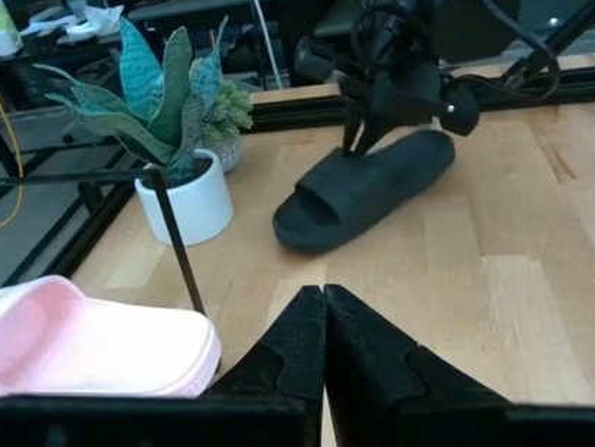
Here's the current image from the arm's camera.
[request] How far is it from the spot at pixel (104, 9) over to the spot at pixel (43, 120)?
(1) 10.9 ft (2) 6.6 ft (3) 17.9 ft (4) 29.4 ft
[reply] (2) 6.6 ft
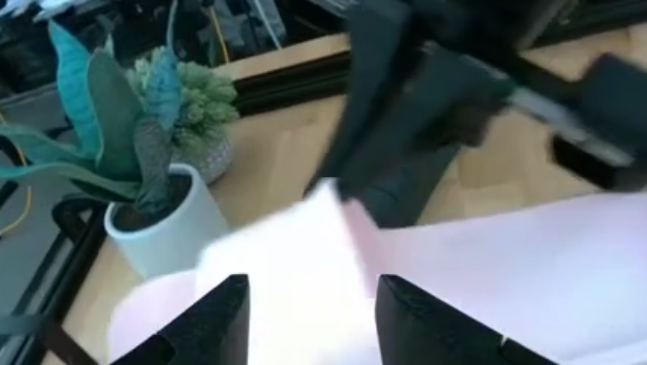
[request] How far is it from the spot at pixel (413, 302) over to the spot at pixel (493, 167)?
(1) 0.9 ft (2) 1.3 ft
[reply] (2) 1.3 ft
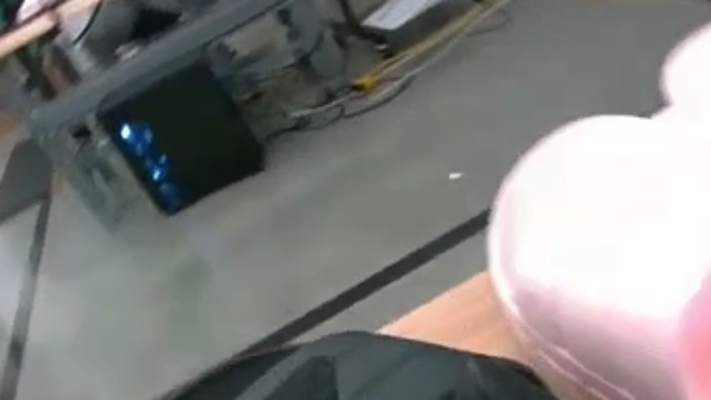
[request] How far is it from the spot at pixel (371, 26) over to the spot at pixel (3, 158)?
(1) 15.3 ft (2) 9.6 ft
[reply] (2) 9.6 ft
